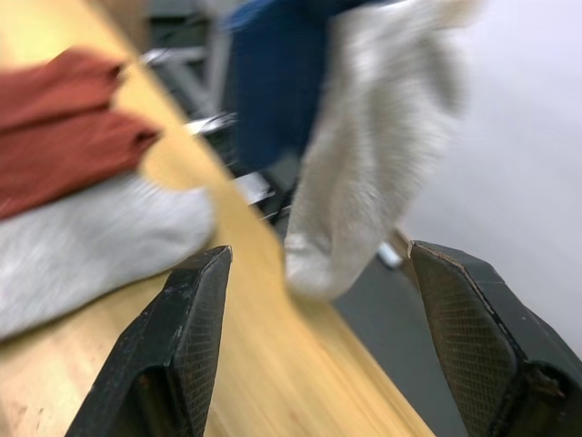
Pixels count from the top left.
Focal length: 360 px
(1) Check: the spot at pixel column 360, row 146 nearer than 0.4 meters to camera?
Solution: yes
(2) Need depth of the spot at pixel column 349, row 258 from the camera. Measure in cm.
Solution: It's about 21.0 centimeters away.
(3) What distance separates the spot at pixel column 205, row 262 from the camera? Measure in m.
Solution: Close to 0.085 meters.
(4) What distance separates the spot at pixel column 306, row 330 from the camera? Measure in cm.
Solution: That's 23.9 centimeters.
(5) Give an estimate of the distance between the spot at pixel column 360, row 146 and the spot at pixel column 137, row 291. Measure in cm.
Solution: My estimate is 16.5 centimeters.
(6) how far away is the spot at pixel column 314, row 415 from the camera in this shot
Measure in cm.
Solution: Somewhere near 20.5 centimeters.
